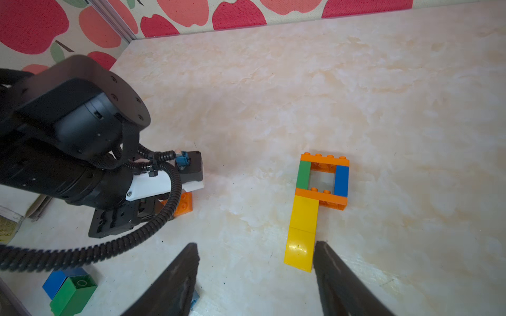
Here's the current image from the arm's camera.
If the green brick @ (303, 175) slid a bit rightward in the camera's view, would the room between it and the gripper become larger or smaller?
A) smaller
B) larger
B

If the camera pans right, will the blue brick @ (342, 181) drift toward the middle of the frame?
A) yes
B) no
A

